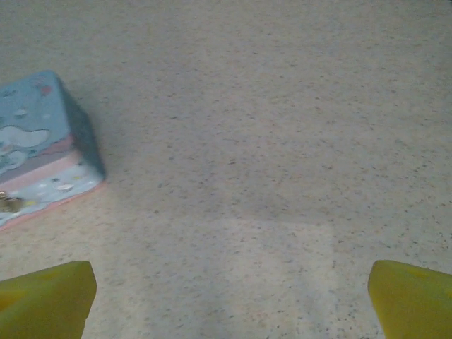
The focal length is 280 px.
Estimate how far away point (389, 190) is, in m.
0.299
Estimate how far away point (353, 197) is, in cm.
29.9
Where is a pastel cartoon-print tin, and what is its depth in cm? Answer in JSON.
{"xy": [51, 162], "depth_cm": 25.6}
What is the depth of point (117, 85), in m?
0.397
